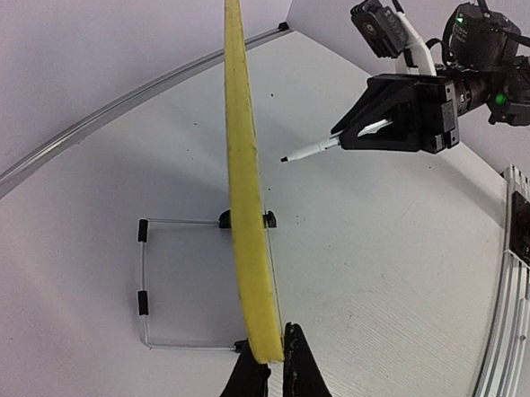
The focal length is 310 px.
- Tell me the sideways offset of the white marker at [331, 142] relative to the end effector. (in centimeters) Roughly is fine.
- Right 4 centimeters
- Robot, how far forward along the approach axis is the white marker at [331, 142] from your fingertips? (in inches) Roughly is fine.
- Around 7 inches
